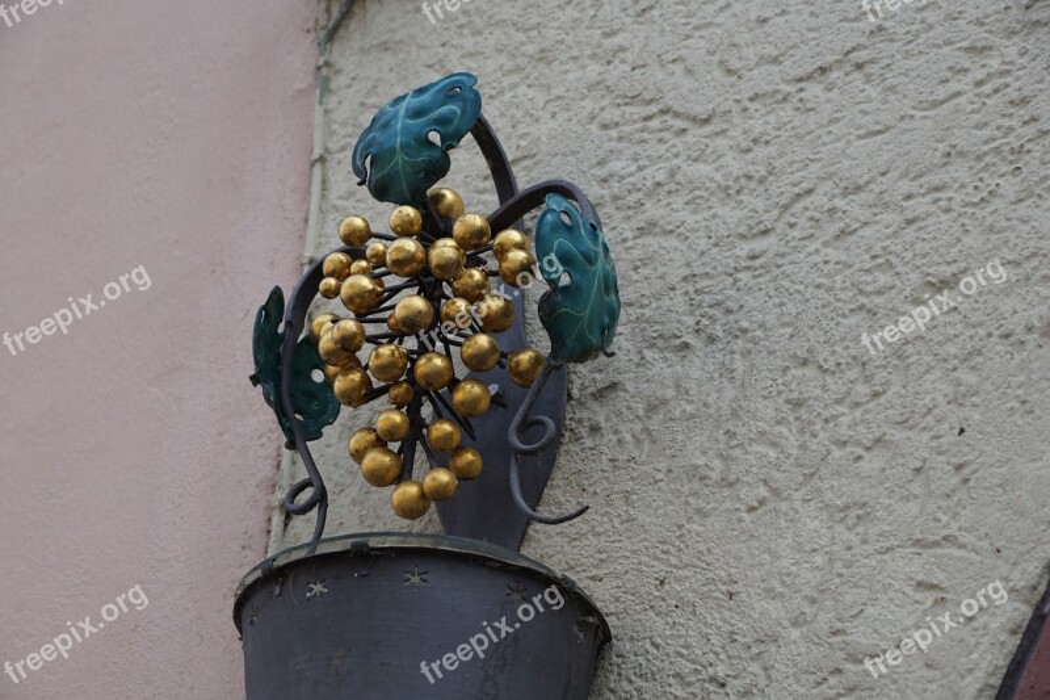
Tip to tip, the metal planter measures about 1.1 ft.
The width of the wrought iron sculpture is 1.1 ft.
Measured along its longest side, the teal metal leaf near x=584, y=288 is about 0.5 ft.
The z-distance from the camera to the wrought iron sculpture is 6.8 ft.
Measured in 3D, the distance from the teal metal leaf near x=584, y=288 to the metal planter near x=415, y=623 is 1.1 ft.
